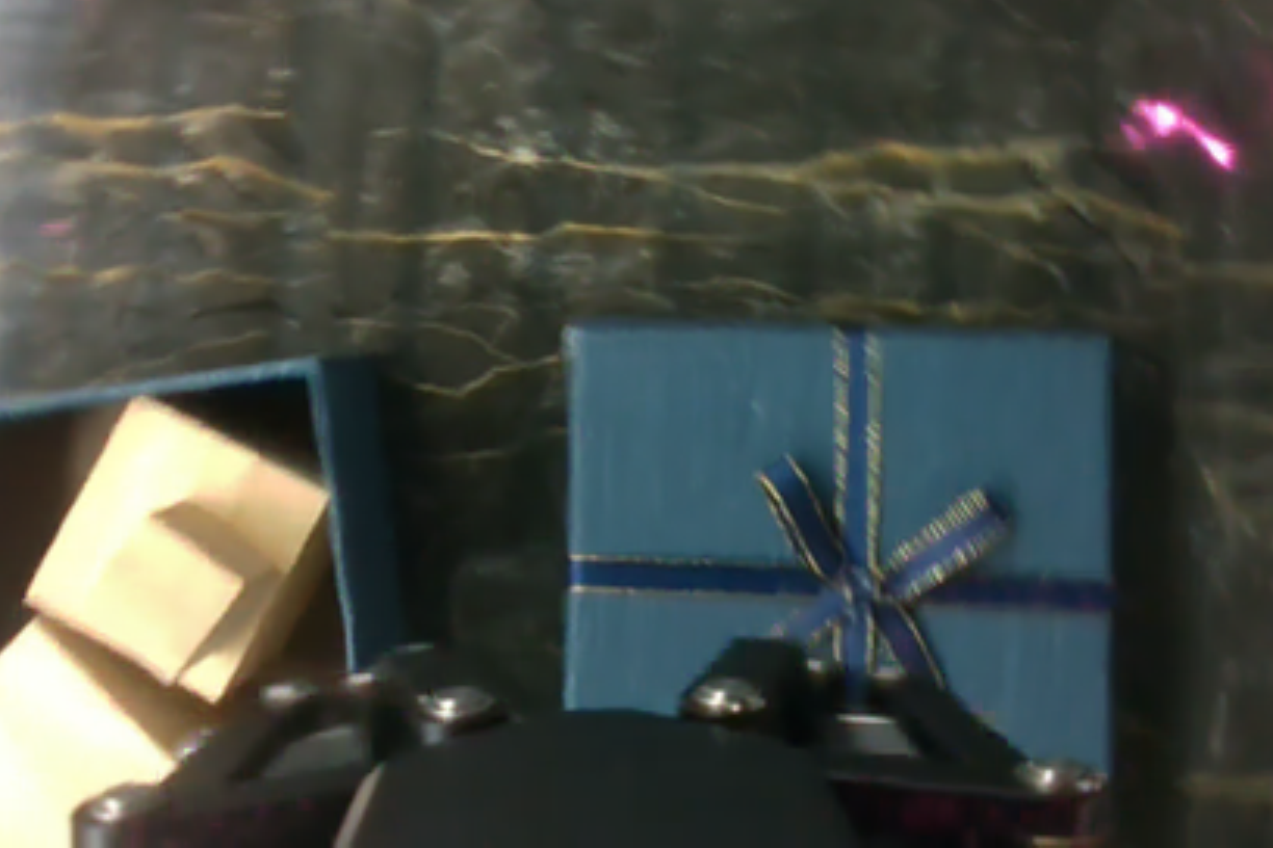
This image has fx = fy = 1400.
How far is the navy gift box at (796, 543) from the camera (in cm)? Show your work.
True span ≈ 14.6 cm
Edges: (571, 539), (1108, 549)
Span in the image = √((1108 − 571)² + (549 − 539)²) = 537 px
Depth = focal length × true span ÷ span in the image = 1400 × 14.6 ÷ 537 = 38.1 cm
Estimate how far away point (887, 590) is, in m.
0.38
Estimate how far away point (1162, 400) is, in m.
0.42
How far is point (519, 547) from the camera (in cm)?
42.1
